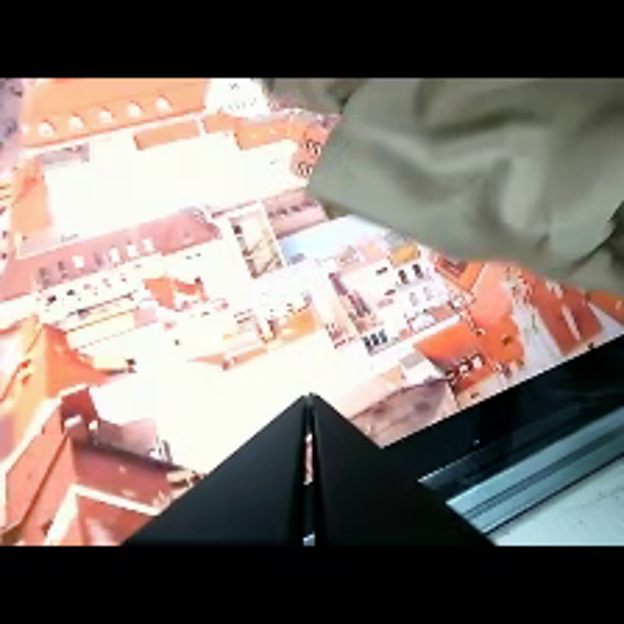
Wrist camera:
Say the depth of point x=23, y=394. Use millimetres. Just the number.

452

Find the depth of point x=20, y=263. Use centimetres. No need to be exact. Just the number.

47

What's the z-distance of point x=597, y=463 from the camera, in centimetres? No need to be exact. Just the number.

57

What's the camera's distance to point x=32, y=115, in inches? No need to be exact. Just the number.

19

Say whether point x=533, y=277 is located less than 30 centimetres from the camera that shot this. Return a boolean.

false

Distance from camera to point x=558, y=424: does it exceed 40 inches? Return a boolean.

false

